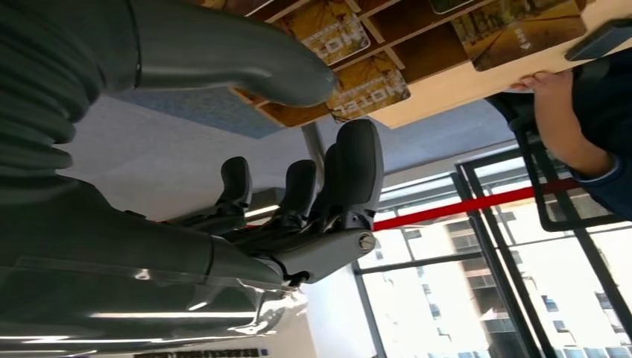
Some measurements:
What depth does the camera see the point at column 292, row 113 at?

0.273 m.

